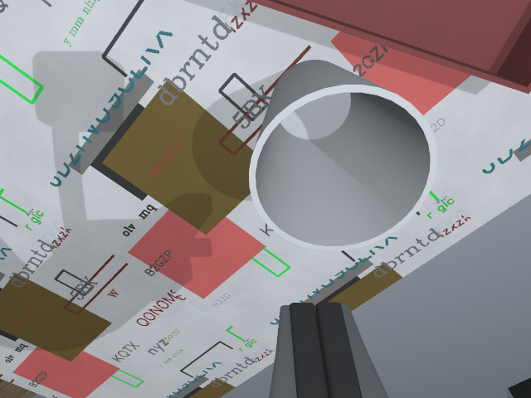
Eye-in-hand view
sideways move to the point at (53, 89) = Left by 16.0 cm
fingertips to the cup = 13.6 cm
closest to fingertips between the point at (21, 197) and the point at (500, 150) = The point at (500, 150)
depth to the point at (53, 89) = 25.3 cm
